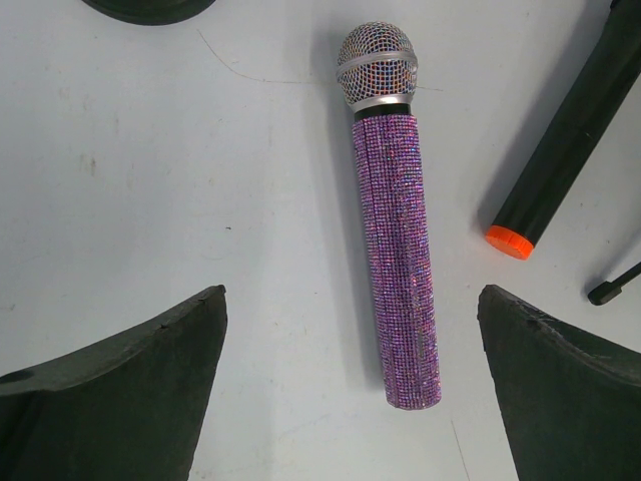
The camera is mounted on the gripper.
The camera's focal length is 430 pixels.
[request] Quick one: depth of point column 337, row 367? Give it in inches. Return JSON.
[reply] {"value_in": 11.5}
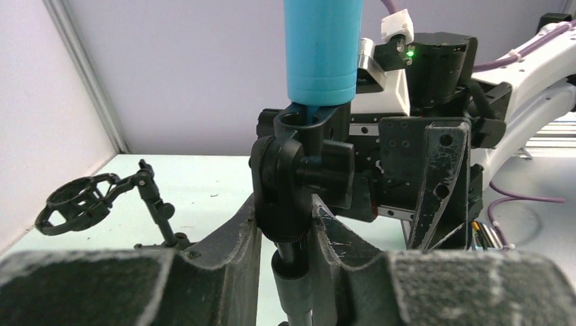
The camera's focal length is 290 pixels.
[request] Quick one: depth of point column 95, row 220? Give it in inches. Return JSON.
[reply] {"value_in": 13.4}
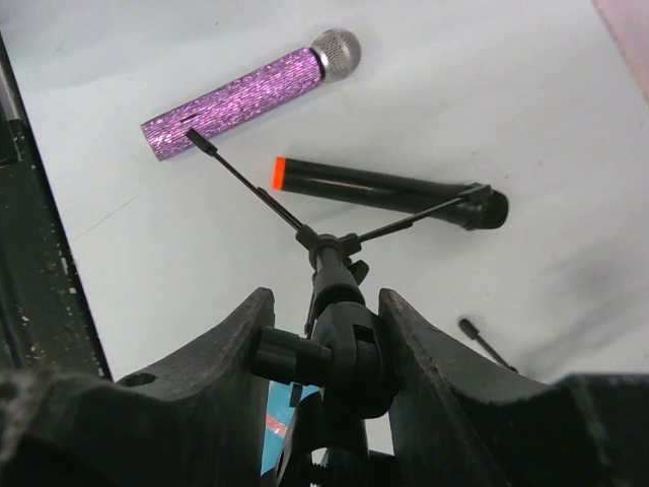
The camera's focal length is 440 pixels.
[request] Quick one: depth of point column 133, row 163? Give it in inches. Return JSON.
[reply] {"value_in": 16.7}
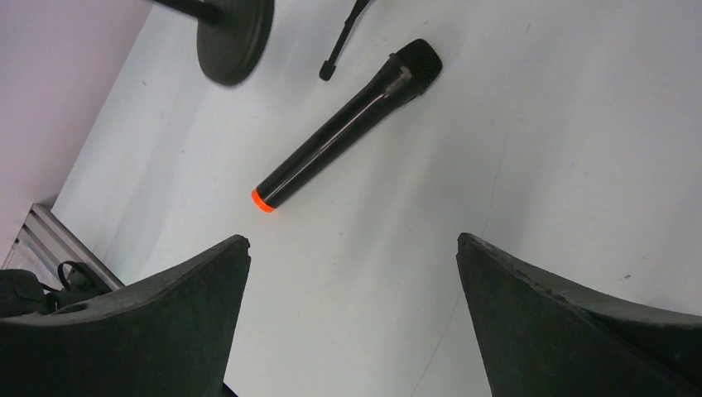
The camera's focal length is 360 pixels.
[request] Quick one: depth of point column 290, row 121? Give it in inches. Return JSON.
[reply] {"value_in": 17.1}
